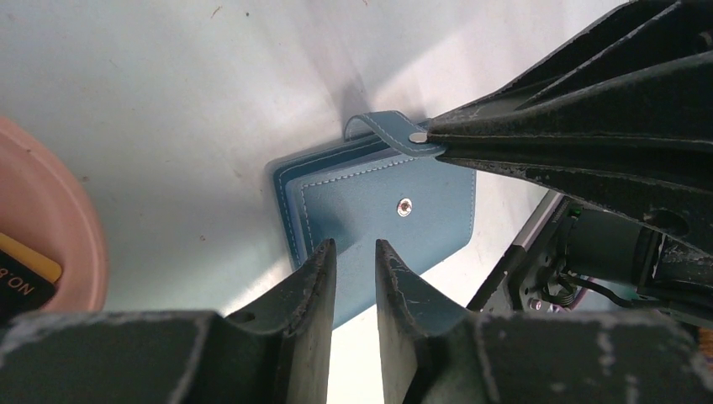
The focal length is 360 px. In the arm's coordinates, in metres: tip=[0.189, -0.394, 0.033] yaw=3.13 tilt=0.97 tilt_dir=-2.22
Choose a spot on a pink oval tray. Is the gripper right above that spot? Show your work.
Pink oval tray: pixel (48, 215)
Spot straight below the gripper: (343, 243)
Gap right in the picture ≈ -0.094 m
Gap up in the picture ≈ 0.024 m
Picture right, in the arm's axes = (cos(yaw), sin(yaw)) = (cos(3.13), sin(3.13)) = (-1.000, 0.012)
Picture up, in the arm's axes = (-sin(yaw), cos(yaw)) = (-0.012, -1.000)
Move = gap right · picture right + gap up · picture up = -0.094 · (-1.000, 0.012) + 0.024 · (-0.012, -1.000) = (0.094, -0.025) m
New position = tip + move = (0.189, -0.394) + (0.094, -0.025) = (0.283, -0.419) m
Distance to move = √(0.094² + (-0.025)²) = 0.097 m
Lined up (within 0.02 m)? 0.097 ≥ 0.02, so no
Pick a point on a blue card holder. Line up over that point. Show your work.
Blue card holder: pixel (350, 187)
Spot straight below the gripper: (343, 243)
Gap right in the picture ≈ 0.002 m
Gap up in the picture ≈ 0.024 m
Picture right, in the arm's axes = (cos(yaw), sin(yaw)) = (cos(3.13), sin(3.13)) = (-1.000, 0.012)
Picture up, in the arm's axes = (-sin(yaw), cos(yaw)) = (-0.012, -1.000)
Move = gap right · picture right + gap up · picture up = 0.002 · (-1.000, 0.012) + 0.024 · (-0.012, -1.000) = (-0.002, -0.024) m
New position = tip + move = (0.189, -0.394) + (-0.002, -0.024) = (0.187, -0.418) m
Distance to move = √((-0.002)² + (-0.024)²) = 0.024 m
Lined up before the move (within 0.02 m)? 0.024 ≥ 0.02, so no
